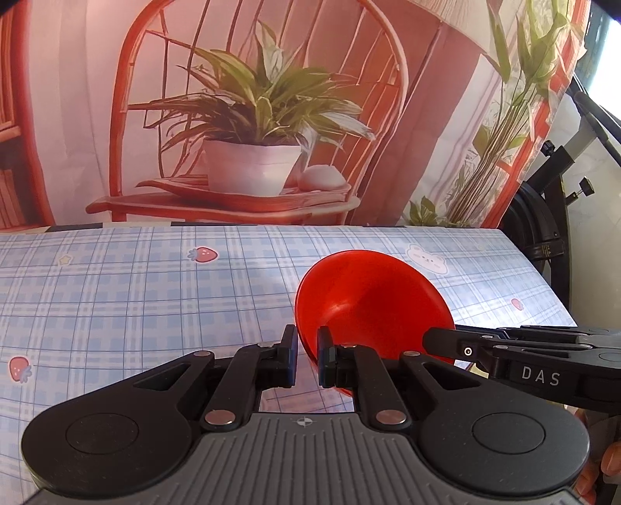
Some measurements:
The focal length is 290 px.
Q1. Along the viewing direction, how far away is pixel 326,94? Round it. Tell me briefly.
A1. From where the picture was taken, pixel 326,94 is about 36 cm away.

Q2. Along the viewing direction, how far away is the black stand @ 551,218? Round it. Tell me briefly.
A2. From where the picture was taken, the black stand @ 551,218 is about 63 cm away.

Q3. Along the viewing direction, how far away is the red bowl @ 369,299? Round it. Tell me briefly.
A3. From where the picture was taken, the red bowl @ 369,299 is about 23 cm away.

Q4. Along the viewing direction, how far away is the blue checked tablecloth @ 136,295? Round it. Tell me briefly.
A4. From where the picture was taken, the blue checked tablecloth @ 136,295 is about 24 cm away.

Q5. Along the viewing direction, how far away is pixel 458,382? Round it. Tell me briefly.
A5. From where the picture was taken, pixel 458,382 is about 7 cm away.

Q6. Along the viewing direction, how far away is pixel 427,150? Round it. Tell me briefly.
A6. From where the picture was taken, pixel 427,150 is about 49 cm away.

